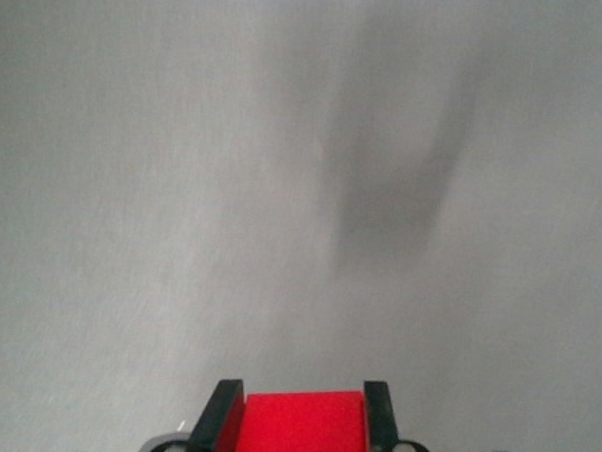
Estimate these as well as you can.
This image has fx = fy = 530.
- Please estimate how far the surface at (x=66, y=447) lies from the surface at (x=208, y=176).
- Around 0.151 m
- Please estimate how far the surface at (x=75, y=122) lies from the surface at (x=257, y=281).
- Around 0.098 m
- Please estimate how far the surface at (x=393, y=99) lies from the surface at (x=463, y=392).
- Around 0.142 m
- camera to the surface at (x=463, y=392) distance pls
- Around 0.249 m
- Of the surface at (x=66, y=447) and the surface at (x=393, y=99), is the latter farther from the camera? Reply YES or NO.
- NO
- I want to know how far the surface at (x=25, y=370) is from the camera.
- Around 0.242 m
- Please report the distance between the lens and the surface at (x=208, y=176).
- Around 0.220 m
